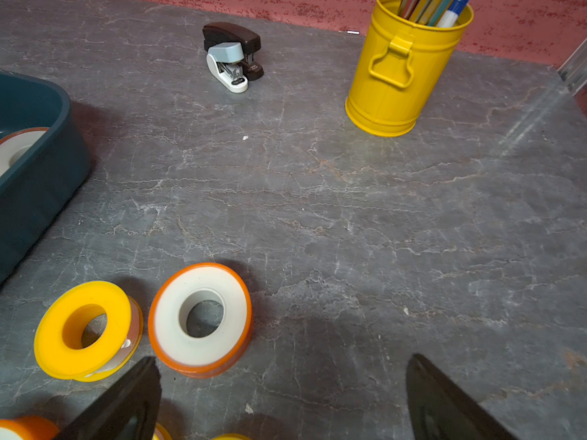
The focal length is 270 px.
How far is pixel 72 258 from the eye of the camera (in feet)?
0.703

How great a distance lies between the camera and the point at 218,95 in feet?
1.131

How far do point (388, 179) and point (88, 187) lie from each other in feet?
1.015

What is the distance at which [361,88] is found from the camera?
309mm

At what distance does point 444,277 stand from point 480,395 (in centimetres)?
8.3

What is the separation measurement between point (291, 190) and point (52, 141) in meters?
0.204

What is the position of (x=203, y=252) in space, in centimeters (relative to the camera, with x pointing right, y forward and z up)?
(-8.0, 23.2, -2.7)

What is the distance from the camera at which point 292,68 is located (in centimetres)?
39.3

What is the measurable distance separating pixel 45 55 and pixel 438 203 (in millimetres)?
543

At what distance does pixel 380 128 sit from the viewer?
0.325 m

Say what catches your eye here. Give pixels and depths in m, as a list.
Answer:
- orange-rimmed roll (200,320): 0.203 m
- yellow neighbour (87,329): 0.188 m

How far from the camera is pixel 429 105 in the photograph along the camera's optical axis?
1.234 ft

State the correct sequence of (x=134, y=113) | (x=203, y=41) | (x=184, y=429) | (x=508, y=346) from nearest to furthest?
(x=184, y=429), (x=508, y=346), (x=134, y=113), (x=203, y=41)

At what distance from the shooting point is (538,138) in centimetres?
36.0

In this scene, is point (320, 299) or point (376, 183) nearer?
point (320, 299)

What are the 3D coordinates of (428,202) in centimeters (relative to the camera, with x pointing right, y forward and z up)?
(14.1, 28.8, 1.8)

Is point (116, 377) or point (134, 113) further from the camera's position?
point (134, 113)

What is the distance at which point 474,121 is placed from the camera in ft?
1.203
